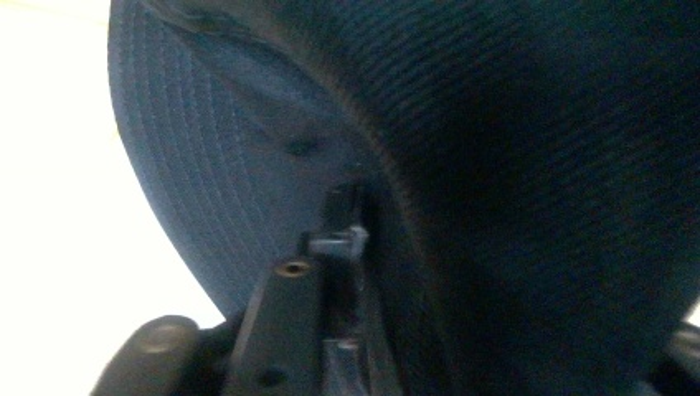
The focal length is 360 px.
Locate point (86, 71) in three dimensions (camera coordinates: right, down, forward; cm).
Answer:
(-11.9, -5.7, 16.1)

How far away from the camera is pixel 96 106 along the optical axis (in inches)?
6.42

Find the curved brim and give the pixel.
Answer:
[215,165]

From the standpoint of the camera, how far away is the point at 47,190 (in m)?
0.165

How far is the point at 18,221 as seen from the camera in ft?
0.544

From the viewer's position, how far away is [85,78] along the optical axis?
6.35 inches

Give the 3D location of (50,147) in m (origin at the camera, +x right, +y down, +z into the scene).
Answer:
(-0.137, -0.023, 0.163)

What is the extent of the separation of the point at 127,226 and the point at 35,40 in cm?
9.1

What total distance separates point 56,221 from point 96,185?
26mm

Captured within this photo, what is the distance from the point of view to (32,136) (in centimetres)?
16.2

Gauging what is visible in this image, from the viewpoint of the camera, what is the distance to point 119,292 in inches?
6.81

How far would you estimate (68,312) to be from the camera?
0.565 feet

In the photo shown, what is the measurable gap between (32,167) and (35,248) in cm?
3.8

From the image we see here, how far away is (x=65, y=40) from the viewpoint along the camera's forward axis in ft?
0.521
